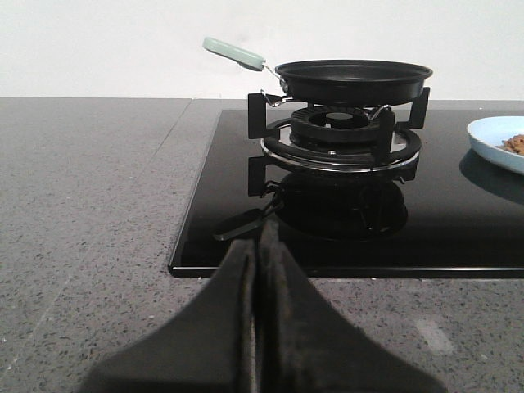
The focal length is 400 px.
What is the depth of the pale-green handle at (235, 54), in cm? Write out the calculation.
Actual size: about 6.6 cm
Edges: (203, 43), (266, 66)
Size in the image = sqrt((266 - 203)^2 + (66 - 43)^2) = 67 px
Distance = focal length * actual size / size in the image = 400 * 6.6 / 67 = 39.4 cm
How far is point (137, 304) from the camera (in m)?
0.23
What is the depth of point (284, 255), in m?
0.11
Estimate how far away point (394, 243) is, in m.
0.28
